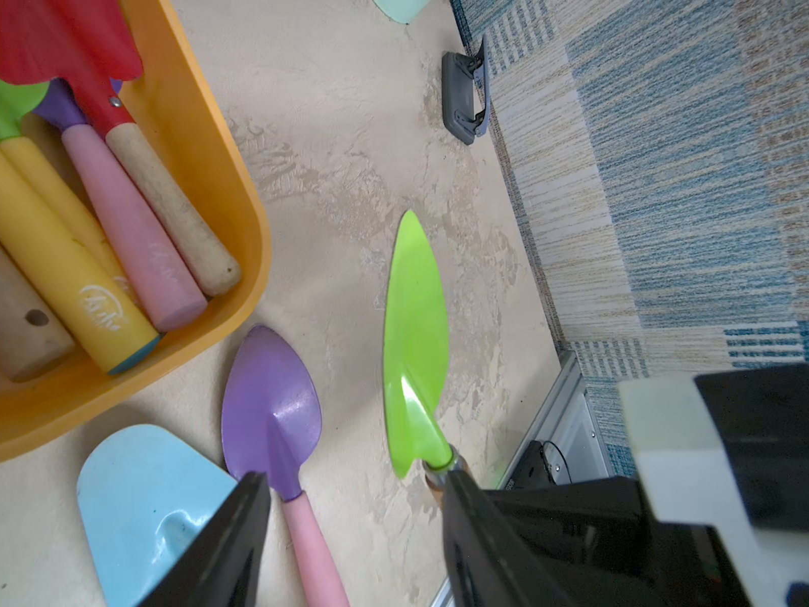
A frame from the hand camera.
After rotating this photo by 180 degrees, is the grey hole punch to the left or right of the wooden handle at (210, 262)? Left.
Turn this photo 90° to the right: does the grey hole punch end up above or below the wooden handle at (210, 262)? Below.
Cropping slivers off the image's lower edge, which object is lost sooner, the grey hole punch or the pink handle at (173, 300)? The pink handle.
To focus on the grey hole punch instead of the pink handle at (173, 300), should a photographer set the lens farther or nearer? Farther.
